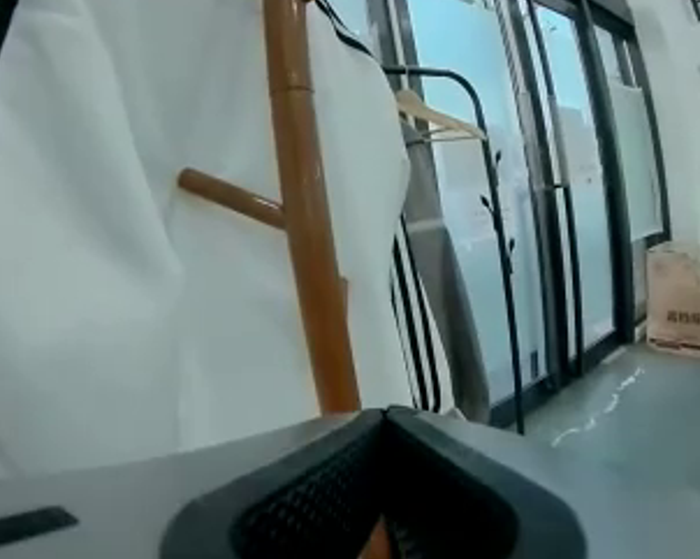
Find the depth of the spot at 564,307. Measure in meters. 1.71
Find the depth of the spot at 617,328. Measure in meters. 2.07
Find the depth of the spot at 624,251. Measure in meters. 1.96
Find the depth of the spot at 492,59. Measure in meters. 1.43
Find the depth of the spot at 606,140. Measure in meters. 1.86
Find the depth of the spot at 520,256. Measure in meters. 1.59
